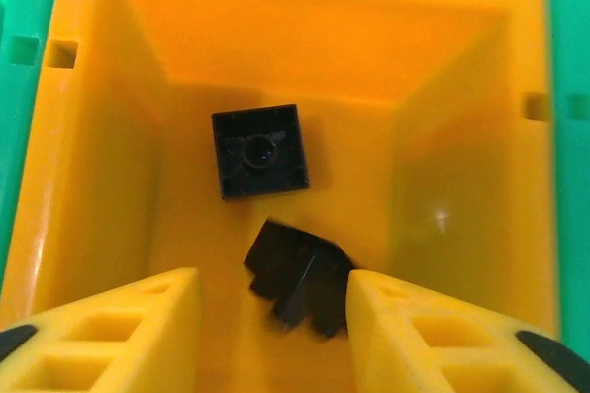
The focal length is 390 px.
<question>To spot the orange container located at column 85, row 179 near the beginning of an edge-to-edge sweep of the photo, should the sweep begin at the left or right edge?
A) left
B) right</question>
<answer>A) left</answer>
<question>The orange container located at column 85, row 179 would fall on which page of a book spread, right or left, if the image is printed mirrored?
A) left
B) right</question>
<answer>B) right</answer>
